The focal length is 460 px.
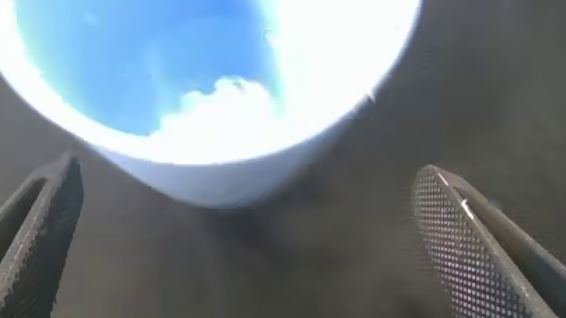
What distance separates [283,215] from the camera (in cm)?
17.3

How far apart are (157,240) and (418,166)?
4.07 inches

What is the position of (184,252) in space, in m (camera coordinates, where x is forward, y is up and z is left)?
(0.166, -0.035, 0.037)

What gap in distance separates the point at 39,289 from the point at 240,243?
8.5cm

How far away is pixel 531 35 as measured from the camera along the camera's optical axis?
0.666 feet

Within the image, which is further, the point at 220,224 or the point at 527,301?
the point at 220,224

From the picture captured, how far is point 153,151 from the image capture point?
0.280ft

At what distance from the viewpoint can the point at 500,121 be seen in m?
0.191

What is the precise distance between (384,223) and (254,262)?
51 mm

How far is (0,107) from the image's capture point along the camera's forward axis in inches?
6.96

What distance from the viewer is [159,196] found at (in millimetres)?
171

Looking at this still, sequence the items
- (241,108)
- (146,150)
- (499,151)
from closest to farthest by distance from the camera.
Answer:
(146,150), (241,108), (499,151)

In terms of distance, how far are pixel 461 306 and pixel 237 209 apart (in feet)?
0.281

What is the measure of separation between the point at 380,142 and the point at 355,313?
6.6cm

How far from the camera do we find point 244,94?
16.2 cm

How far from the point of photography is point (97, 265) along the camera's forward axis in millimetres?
162

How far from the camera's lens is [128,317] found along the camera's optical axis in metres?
0.158

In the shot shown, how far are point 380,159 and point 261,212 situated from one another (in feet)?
0.165

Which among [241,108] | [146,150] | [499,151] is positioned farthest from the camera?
[499,151]

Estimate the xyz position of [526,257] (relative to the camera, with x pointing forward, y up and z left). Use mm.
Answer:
(105, -21, -52)

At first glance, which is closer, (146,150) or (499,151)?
(146,150)

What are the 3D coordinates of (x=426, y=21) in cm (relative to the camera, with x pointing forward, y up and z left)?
(20.1, 5.6, -5.7)
